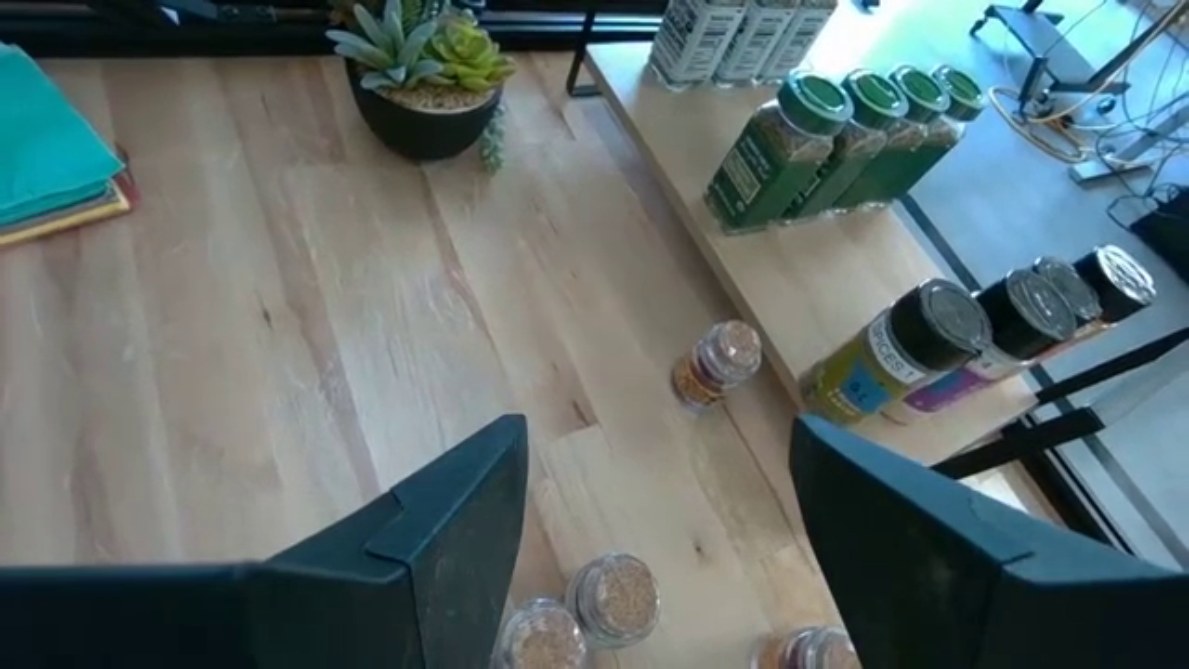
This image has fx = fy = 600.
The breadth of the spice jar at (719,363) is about 3.2 centimetres.
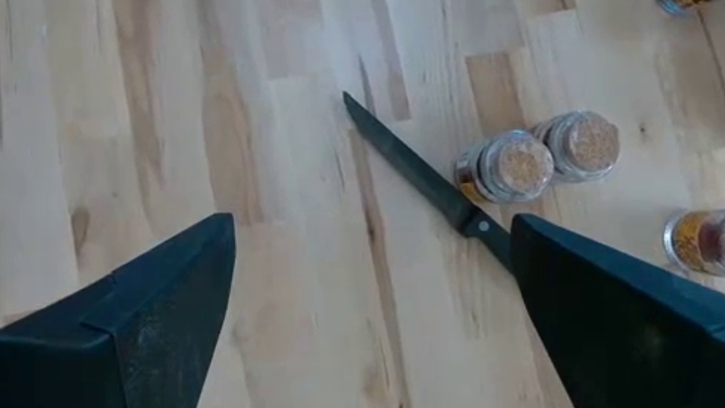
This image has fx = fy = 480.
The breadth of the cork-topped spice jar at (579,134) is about 3.7 centimetres.
